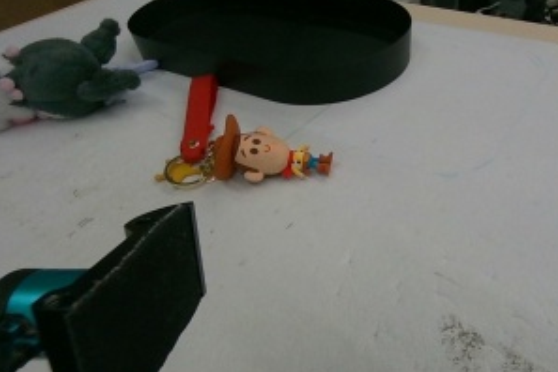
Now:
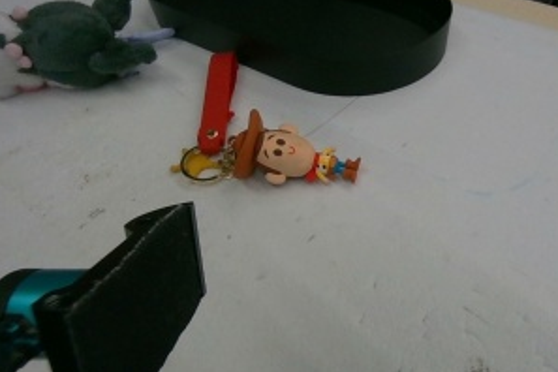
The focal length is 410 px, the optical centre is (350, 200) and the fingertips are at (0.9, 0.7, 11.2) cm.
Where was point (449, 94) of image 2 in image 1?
[415, 95]
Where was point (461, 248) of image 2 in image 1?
[430, 223]
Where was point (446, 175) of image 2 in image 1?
[414, 162]
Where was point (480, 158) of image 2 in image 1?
[445, 146]
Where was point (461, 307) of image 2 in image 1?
[432, 272]
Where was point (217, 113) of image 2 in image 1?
[198, 126]
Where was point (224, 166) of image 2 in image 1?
[205, 171]
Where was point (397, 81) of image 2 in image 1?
[365, 87]
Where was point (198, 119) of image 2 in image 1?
[181, 134]
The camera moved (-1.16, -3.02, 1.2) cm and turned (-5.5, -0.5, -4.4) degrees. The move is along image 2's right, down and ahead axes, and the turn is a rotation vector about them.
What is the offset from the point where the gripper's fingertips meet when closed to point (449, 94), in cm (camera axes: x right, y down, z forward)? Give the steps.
In image 1: (415, 95)
Lens distortion: small
With the camera's turn undone = (415, 95) rotated by (5.5, 0.5, 4.4) degrees = (430, 57)
Shift in y = 57 - 94 = -37 px
Pixels from centre = 57 - 200 = -143 px
Depth = (focal length · move down - pixels from centre · move ahead) / shift = (410 · (-3.02) - (-143) · 1.2) / (-37) = (-1238.2 - (-171.6)) / (-37) = -1066.6 / (-37) = 28.8 cm
Right of the camera = (x - centre x) · depth / focal length = (449 - 350) · 28.8 / 410 = 7.0 cm
Down from the camera = (y - centre y) · depth / focal length = (94 - 200) · 28.8 / 410 = -7.4 cm
From the fingertips = (right, down, depth) - fingertips = (7.0, -7.4, 28.8) - (0.9, 0.7, 11.2) = (6.1, -8.1, 17.6) cm
If I closed now, would that point be between the fingertips? no
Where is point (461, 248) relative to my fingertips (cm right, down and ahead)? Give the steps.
In image 1: (430, 223)
Lens distortion: small
With the camera's turn undone = (430, 223) rotated by (5.5, 0.5, 4.4) degrees = (433, 190)
Shift in y = 190 - 248 = -58 px
Pixels from centre = 190 - 200 = -10 px
Depth = (focal length · move down - pixels from centre · move ahead) / shift = (410 · (-3.02) - (-10) · 1.2) / (-58) = (-1238.2 - (-12)) / (-58) = -1226.2 / (-58) = 21.1 cm
Right of the camera = (x - centre x) · depth / focal length = (461 - 350) · 21.1 / 410 = 5.7 cm
Down from the camera = (y - centre y) · depth / focal length = (248 - 200) · 21.1 / 410 = 2.5 cm
From the fingertips = (right, down, depth) - fingertips = (5.7, 2.5, 21.1) - (0.9, 0.7, 11.2) = (4.8, 1.8, 9.9) cm
If I closed now, would that point be between the fingertips? no
